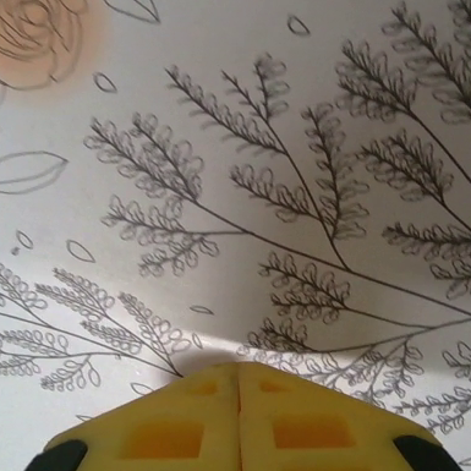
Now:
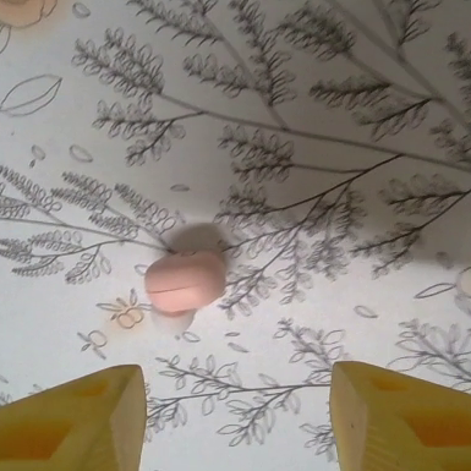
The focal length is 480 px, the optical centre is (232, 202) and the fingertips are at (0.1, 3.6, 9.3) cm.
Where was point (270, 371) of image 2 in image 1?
out of view
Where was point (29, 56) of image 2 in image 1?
[27, 126]
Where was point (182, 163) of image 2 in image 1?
[210, 283]
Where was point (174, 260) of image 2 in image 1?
[182, 385]
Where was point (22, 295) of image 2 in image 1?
out of view
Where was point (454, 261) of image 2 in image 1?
out of view
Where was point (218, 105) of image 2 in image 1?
[266, 228]
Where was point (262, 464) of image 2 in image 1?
out of view
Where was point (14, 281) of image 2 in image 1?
out of view
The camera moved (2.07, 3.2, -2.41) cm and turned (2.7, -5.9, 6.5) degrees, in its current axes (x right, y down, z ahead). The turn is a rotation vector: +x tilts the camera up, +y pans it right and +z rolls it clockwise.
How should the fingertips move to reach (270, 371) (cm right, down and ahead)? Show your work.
In image 1: out of view, so can't triangulate
Estimated depth ~ 13.6 cm
Right of the camera = (x - centre x) * depth / focal length = (270 - 232) * 13.6 / 480 = 1.1 cm
Down from the camera = (y - centre y) * depth / focal length = (371 - 202) * 13.6 / 480 = 4.8 cm
Offset = (right, down, depth) - fingertips = (1.1, 4.8, 13.6) - (0.1, 3.6, 9.3) = (1.0, 1.2, 4.3) cm
Would the fingertips close on that exact spot? no
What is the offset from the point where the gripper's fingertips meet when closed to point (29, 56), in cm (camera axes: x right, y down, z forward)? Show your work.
In image 1: (27, 126)
Lens distortion: small
Corrected for the turn = (27, 126) rotated by (-2.7, 5.9, -6.5) degrees = (78, 171)
Disparity in y = 171 - 56 = 115 px
Pixels from centre = 171 - 202 = -31 px
Depth = (focal length * move down - pixels from centre * move ahead) / disparity = (480 * 3.2 - (-31) * (-2.41)) / 115 = (1536 - 74.71) / 115 = 1461.29 / 115 = 12.7 cm
Right of the camera = (x - centre x) * depth / focal length = (29 - 232) * 12.7 / 480 = -5.4 cm
Down from the camera = (y - centre y) * depth / focal length = (56 - 202) * 12.7 / 480 = -3.9 cm
Offset = (right, down, depth) - fingertips = (-5.4, -3.9, 12.7) - (0.1, 3.6, 9.3) = (-5.5, -7.5, 3.4) cm
Would the fingertips close on that exact spot? no
